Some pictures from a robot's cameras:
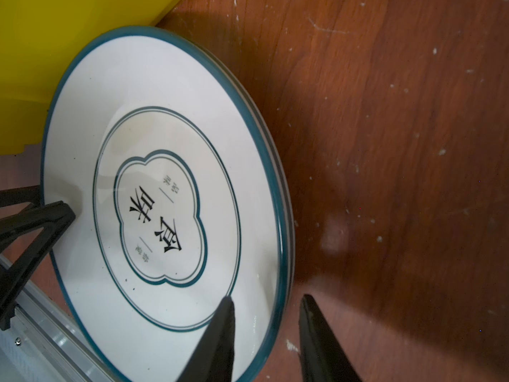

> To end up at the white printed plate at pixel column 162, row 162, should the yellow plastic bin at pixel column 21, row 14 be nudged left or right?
right
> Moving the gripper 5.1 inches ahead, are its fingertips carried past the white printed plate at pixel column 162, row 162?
yes
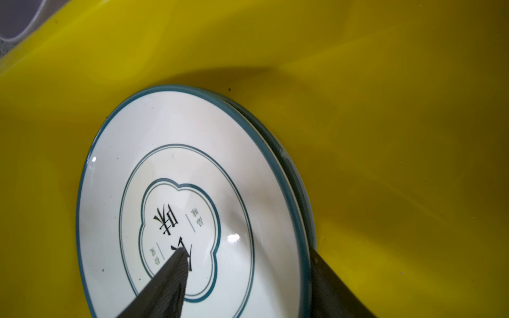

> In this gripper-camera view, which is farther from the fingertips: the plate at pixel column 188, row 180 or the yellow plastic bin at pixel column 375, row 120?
the yellow plastic bin
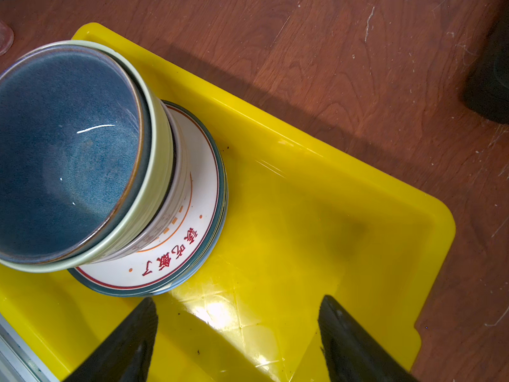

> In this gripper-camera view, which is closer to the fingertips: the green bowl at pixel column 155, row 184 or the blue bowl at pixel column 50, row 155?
the green bowl
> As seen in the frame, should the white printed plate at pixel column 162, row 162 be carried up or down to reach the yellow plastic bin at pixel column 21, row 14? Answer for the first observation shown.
up
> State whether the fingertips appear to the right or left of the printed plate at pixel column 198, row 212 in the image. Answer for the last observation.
right
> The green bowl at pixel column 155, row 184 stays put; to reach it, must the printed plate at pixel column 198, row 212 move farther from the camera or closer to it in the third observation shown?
closer
